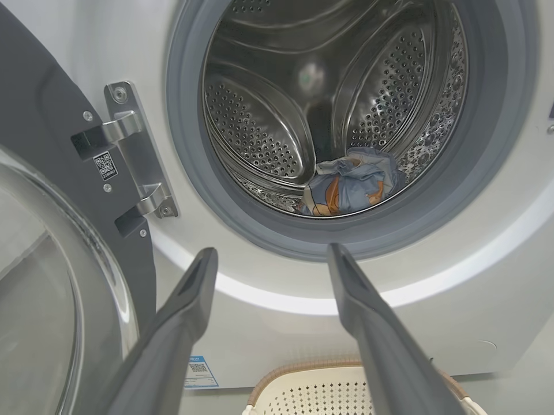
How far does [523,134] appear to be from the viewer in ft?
0.909

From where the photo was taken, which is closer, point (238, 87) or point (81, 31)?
point (81, 31)

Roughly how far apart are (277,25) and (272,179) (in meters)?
0.318

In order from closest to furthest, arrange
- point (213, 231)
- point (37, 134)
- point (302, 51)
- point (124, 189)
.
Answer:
point (37, 134)
point (124, 189)
point (213, 231)
point (302, 51)

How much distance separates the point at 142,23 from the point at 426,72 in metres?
0.528

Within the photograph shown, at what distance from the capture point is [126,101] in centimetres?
25.1

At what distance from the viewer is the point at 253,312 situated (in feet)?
1.230

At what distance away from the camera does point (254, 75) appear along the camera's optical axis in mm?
558

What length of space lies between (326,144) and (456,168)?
1.139 ft

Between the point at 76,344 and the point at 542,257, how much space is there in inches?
18.79

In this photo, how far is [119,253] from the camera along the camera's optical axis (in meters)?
0.237

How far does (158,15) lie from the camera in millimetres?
219

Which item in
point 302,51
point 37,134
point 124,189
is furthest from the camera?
point 302,51

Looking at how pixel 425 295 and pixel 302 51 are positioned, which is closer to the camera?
pixel 425 295

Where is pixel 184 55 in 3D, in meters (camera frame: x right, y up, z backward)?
(-0.077, 0.127, -0.234)

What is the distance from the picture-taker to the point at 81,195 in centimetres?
20.4

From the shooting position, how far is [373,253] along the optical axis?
36.2cm

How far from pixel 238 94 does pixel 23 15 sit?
0.419 meters

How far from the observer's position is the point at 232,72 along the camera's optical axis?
1.839 feet

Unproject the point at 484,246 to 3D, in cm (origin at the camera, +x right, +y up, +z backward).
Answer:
(25.2, -4.8, -34.4)

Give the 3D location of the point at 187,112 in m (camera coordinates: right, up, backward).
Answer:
(-0.082, 0.087, -0.258)

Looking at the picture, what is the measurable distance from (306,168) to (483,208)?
0.397m
